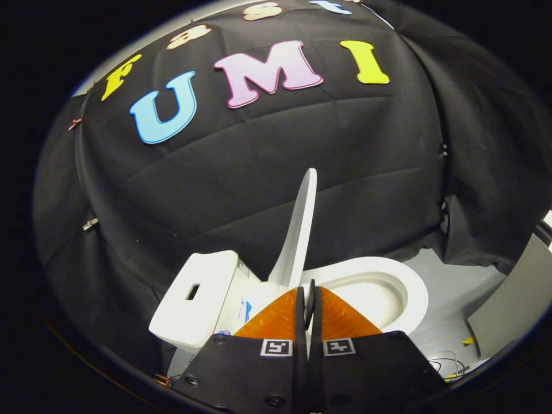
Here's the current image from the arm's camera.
Point to the bowl. (Use 'unknown' if it's out of view.)
<390, 287>
Do you have the tank in sight?
Yes.
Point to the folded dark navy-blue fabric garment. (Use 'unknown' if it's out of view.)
unknown
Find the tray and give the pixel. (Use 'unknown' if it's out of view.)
unknown
